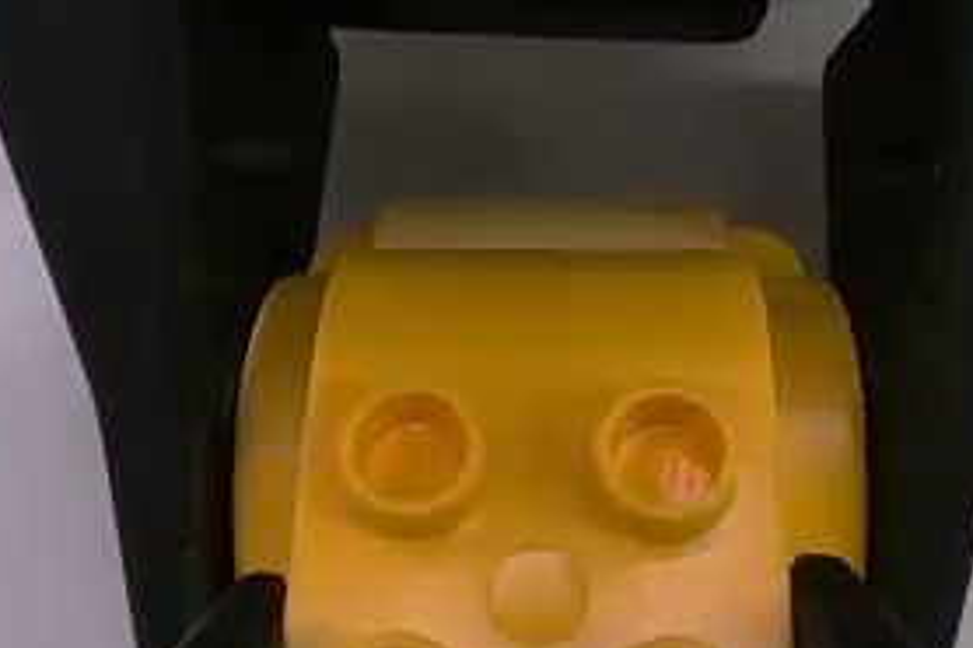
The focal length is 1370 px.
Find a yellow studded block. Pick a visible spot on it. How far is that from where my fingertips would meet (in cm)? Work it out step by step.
Where the fingertips would meet: at (551, 646), depth ≈ 9.5 cm
Yellow studded block: at (537, 506), depth ≈ 9.2 cm
Forward = object depth − fingertip depth = 9.2 − 9.5 = -0.3 cm
Right of the fingertips ≈ -0.1 cm
Down from the fingertips ≈ -1.1 cm
Distance = √(forward² + right² + down²) = √((-0.3)² + (-0.1)² + (-1.1)²) = 1.1 cm
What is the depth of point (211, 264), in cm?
10.9
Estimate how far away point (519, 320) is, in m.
0.099
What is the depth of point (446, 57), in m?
0.177
